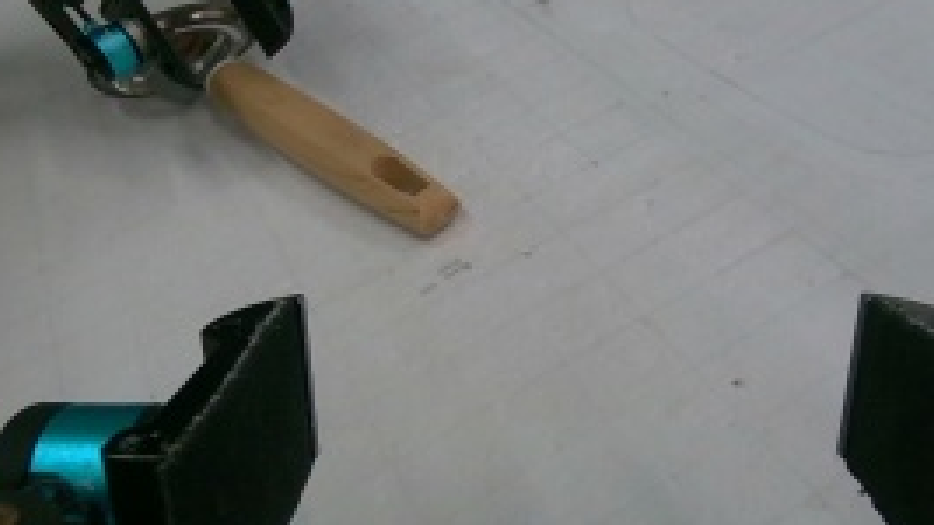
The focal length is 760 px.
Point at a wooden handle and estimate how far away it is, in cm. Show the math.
Position in the image: (316, 138)
Endpoints: (313, 174), (348, 122)
Size in pixels = sqrt((348 - 313)^2 + (174 - 122)^2) = 63 px
Physical size: about 2.0 cm
Depth = focal length * physical size / size in pixels = 760 * 2.0 / 63 = 24.1 cm
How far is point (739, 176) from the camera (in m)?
0.217
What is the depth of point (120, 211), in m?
0.265
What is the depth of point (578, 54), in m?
0.274
